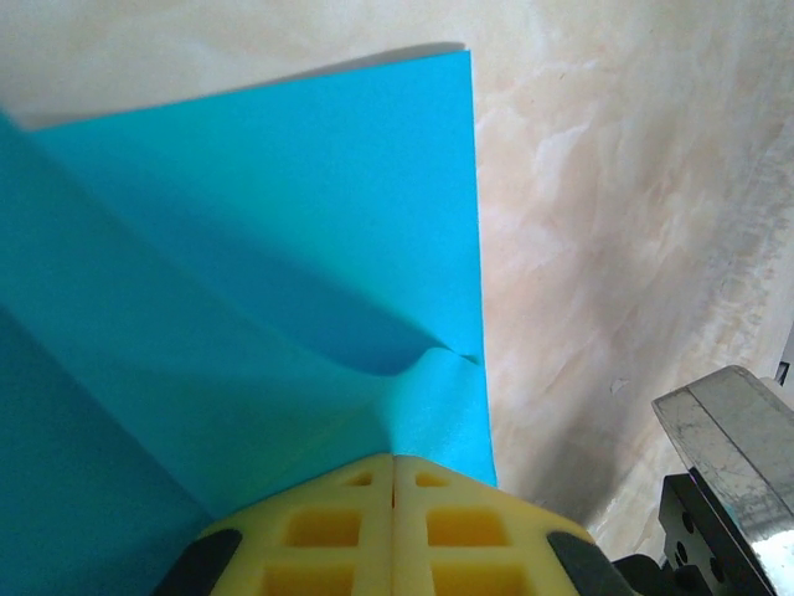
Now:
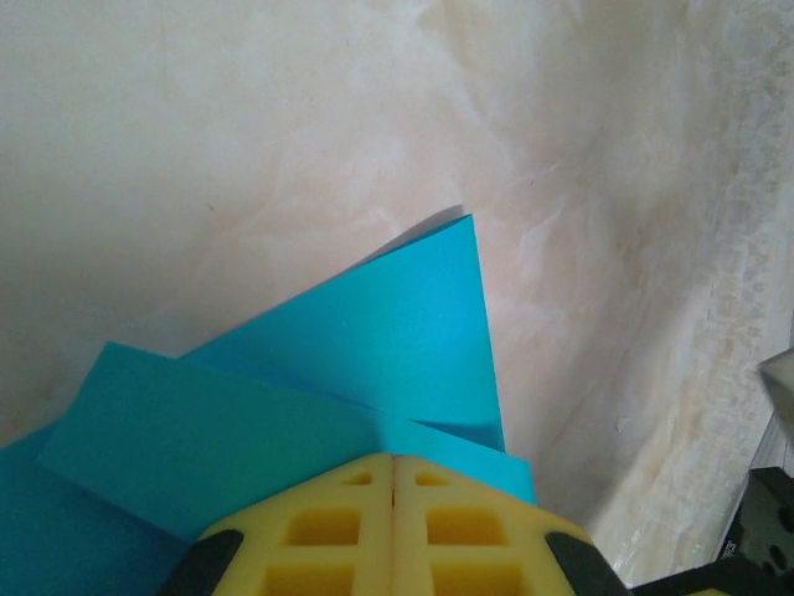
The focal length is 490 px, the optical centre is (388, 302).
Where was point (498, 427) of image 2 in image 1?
[483, 364]
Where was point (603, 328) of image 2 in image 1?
[615, 276]
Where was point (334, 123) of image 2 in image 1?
out of view
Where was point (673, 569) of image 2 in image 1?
[640, 541]
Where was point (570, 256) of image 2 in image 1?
[592, 181]
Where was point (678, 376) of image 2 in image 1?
[680, 346]
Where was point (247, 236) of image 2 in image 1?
[168, 34]
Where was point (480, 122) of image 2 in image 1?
out of view
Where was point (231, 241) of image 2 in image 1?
[141, 34]
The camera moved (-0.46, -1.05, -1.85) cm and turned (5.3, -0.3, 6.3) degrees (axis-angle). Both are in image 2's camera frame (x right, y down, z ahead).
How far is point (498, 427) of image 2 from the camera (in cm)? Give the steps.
In image 1: (483, 364)
Lens distortion: small
Without the rotation = (483, 364) rotated by (-5.3, 0.3, -6.3) degrees = (496, 400)
Parallax in y = 400 - 427 = -27 px
Pixels from centre = 400 - 302 = 98 px
Depth = (focal length * move down - pixels from centre * move ahead) / parallax = (490 * (-1.05) - 98 * (-1.85)) / (-27) = (-514.5 - (-181.3)) / (-27) = -333.2 / (-27) = 12.3 cm
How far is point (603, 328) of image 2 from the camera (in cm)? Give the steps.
In image 1: (615, 276)
Lens distortion: small
Without the rotation = (615, 276) rotated by (-5.3, 0.3, -6.3) degrees = (616, 296)
Parallax in y = 296 - 328 = -32 px
Pixels from centre = 296 - 302 = -6 px
Depth = (focal length * move down - pixels from centre * move ahead) / parallax = (490 * (-1.05) - (-6) * (-1.85)) / (-32) = (-514.5 - 11.1) / (-32) = -525.6 / (-32) = 16.4 cm
